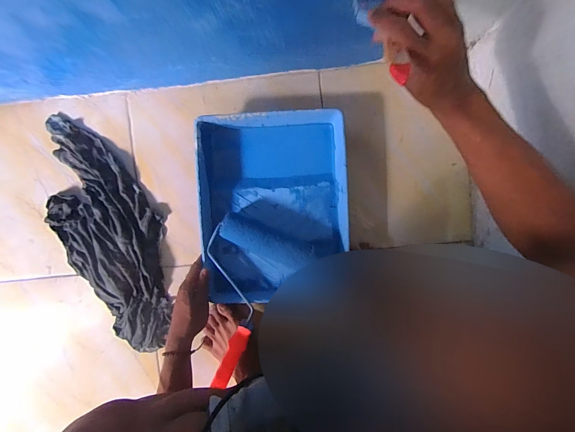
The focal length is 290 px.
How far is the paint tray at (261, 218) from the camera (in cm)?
55.5
